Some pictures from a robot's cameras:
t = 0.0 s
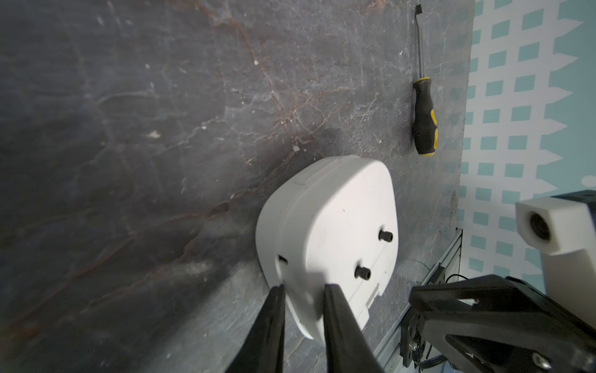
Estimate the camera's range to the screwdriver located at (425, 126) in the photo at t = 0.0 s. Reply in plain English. From the lens, the screwdriver located at (425, 126) in the photo at t = 0.0 s is about 24.1 cm away.
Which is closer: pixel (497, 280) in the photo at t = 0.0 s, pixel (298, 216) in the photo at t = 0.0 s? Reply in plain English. Depth-wise, of pixel (497, 280) in the photo at t = 0.0 s and pixel (298, 216) in the photo at t = 0.0 s, the nearer is pixel (298, 216) in the photo at t = 0.0 s.
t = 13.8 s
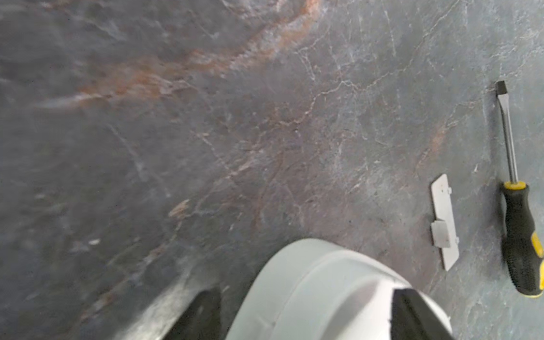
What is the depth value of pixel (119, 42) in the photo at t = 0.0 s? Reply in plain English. From the lens, pixel (119, 42) in the photo at t = 0.0 s is about 6.9 cm away.
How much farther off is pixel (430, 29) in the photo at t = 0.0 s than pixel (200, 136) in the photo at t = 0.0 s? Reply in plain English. The distance from the camera to pixel (430, 29) in the photo at t = 0.0 s exceeds that to pixel (200, 136) in the photo at t = 0.0 s by 18.2 cm.
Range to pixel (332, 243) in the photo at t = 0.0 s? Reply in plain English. The distance between the lens and pixel (332, 243) in the photo at t = 0.0 s is 9.8 cm.
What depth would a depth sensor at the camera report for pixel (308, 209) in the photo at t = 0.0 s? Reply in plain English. Looking through the camera, pixel (308, 209) in the photo at t = 0.0 s is about 9.5 cm away.
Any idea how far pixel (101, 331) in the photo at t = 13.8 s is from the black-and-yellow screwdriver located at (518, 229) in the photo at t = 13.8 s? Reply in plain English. distance from pixel (101, 331) in the photo at t = 13.8 s to the black-and-yellow screwdriver located at (518, 229) in the photo at t = 13.8 s is roughly 26.7 cm
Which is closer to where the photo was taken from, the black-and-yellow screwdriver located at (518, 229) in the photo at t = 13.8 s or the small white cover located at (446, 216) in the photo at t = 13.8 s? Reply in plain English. Between the small white cover located at (446, 216) in the photo at t = 13.8 s and the black-and-yellow screwdriver located at (518, 229) in the photo at t = 13.8 s, the nearer to the camera turns out to be the small white cover.
